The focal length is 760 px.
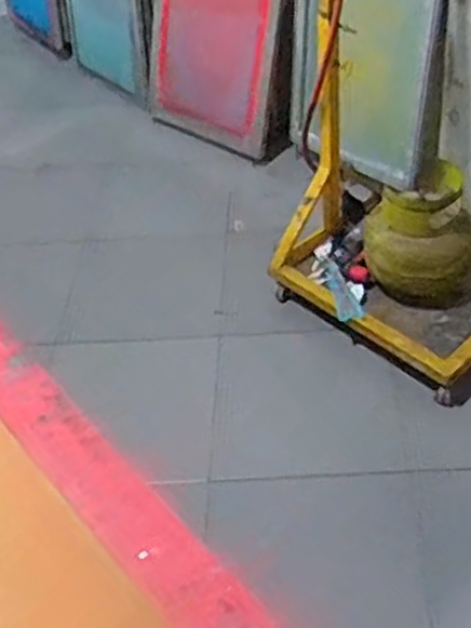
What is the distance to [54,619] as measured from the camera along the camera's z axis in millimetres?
420

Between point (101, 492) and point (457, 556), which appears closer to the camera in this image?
point (101, 492)

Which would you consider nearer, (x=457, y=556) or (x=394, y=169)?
(x=457, y=556)

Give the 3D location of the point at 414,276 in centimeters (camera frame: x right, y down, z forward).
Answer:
(40.2, -8.6, 167.8)

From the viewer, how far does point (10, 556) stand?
44.5 centimetres

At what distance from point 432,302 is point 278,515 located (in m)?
0.578

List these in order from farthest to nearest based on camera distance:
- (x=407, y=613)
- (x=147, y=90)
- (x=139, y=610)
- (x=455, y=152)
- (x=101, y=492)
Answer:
(x=147, y=90) → (x=455, y=152) → (x=407, y=613) → (x=101, y=492) → (x=139, y=610)

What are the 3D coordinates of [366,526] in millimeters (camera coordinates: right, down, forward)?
(253, 402, 1483)

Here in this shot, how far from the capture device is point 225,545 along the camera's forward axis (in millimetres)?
1473

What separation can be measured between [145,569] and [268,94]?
2020 mm

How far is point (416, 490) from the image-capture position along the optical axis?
1484 millimetres

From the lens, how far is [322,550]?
58.19 inches

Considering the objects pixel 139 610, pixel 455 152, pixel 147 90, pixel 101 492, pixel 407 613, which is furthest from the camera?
pixel 147 90

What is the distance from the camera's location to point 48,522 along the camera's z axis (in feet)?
1.508

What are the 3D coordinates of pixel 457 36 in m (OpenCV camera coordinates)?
(0.545, -0.680, 1.769)

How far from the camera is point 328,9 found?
1.542 m

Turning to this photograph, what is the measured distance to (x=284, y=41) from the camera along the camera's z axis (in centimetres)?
215.7

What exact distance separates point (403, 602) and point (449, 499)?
20.3 cm

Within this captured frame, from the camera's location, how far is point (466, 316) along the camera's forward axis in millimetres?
1645

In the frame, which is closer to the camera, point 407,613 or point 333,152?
point 407,613

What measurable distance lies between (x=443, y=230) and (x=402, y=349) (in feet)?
0.918

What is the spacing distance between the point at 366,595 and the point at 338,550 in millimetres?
91

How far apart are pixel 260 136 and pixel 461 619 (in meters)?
1.504
